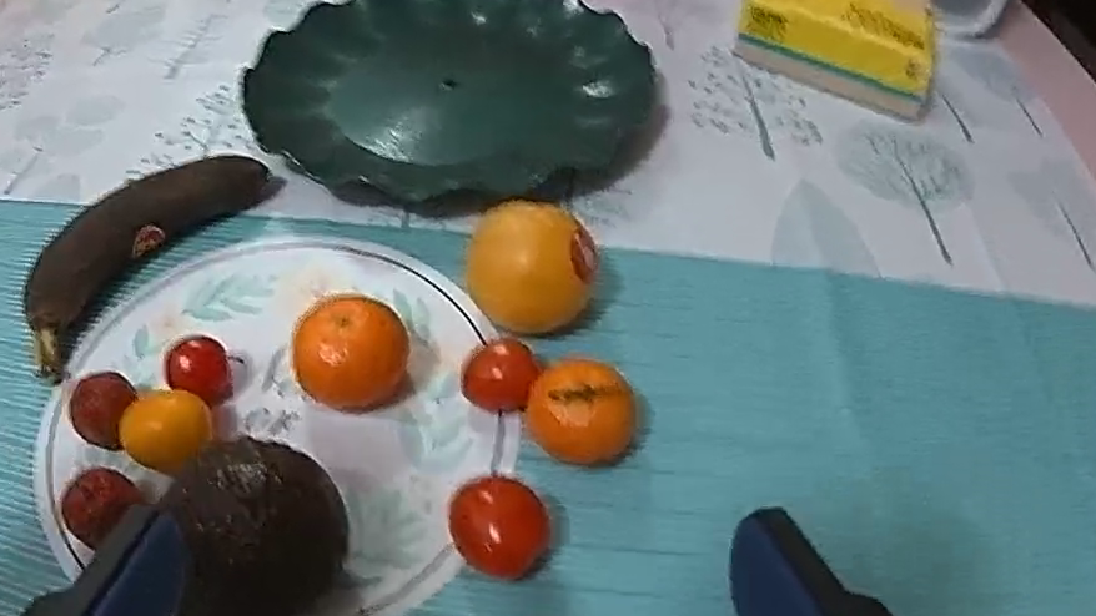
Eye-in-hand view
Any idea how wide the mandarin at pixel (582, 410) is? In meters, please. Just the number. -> 0.041
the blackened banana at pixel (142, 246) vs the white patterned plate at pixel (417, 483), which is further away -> blackened banana
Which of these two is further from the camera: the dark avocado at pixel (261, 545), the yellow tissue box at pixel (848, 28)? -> yellow tissue box
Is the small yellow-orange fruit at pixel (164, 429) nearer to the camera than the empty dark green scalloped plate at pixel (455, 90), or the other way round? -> small yellow-orange fruit
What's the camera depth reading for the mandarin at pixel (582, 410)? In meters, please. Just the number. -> 0.261
